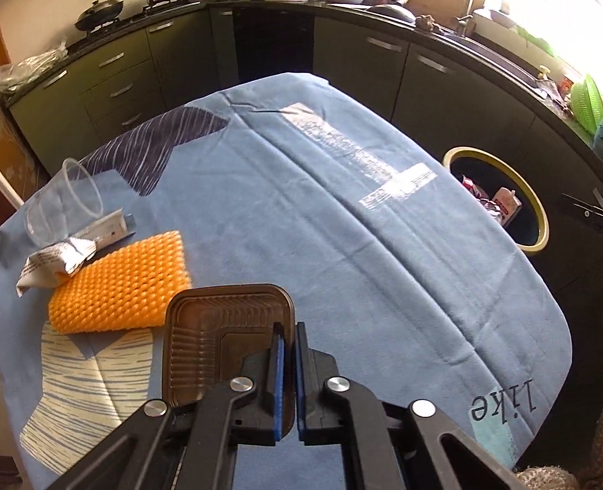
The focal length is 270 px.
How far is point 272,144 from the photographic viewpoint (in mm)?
305

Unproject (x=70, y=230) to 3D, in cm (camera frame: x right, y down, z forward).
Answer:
(-26.5, -2.3, 23.0)

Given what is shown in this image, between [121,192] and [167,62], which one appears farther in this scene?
[167,62]

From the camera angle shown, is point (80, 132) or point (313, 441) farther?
point (80, 132)

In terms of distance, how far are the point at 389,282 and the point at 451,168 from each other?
31.6 cm

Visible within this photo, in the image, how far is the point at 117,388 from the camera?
15.4cm

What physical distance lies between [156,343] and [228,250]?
98mm

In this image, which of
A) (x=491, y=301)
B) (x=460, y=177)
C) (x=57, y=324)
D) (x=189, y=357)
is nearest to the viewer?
(x=189, y=357)

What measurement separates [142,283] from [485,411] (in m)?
0.293

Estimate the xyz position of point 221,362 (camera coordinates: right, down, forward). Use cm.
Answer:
(-4.3, 6.4, 13.5)

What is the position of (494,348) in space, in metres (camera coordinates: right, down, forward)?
(0.173, 0.087, 0.184)

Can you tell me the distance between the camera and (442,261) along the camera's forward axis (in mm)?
229

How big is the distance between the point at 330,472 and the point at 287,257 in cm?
17.0

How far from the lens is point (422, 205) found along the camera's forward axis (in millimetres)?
265

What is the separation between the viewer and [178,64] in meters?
1.264

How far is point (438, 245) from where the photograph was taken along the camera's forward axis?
0.239 metres

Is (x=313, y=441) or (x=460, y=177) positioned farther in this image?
(x=460, y=177)

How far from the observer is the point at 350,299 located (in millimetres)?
206

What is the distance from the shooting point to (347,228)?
0.243 m

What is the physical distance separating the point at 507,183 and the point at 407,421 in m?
0.552

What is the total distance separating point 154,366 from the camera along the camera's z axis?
168mm

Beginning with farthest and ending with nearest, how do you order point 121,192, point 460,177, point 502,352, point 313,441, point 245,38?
point 245,38
point 460,177
point 121,192
point 502,352
point 313,441

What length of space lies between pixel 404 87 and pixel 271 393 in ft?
2.970
